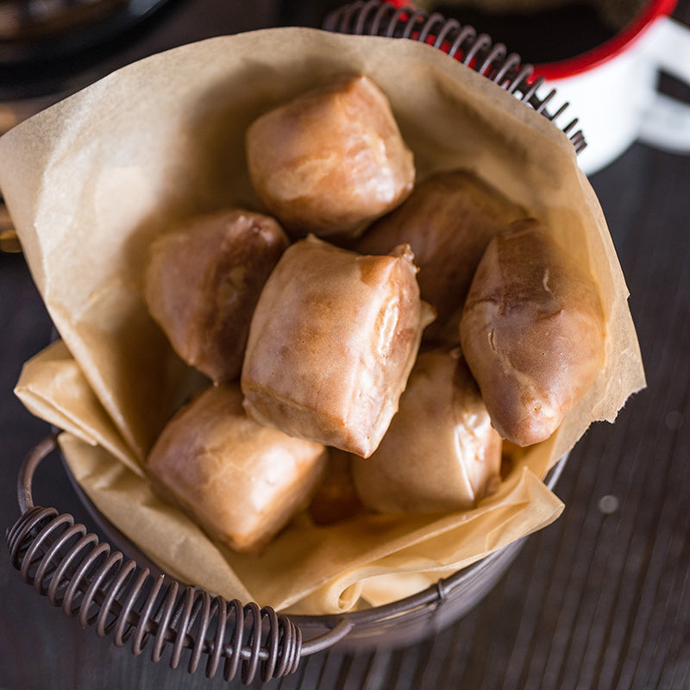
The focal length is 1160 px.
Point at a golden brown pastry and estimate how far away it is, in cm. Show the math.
Position in the image: (532, 333)
Edges: (529, 219), (534, 442)
Apparent size = √((534 − 529)² + (442 − 219)²) = 223 px
Real size ≈ 6.2 cm
Depth = focal length × real size / apparent size = 1160 × 6.2 / 223 = 32.3 cm
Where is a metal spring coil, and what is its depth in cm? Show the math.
Position in the image: (149, 602)
Edges: (7, 540), (294, 669)
Apparent size = √((294 − 7)² + (669 − 540)²) = 315 px
Real size ≈ 8.3 cm
Depth = focal length × real size / apparent size = 1160 × 8.3 / 315 = 30.6 cm
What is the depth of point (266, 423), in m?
0.34
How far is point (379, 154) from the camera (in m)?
0.35
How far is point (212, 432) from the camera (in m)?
0.34
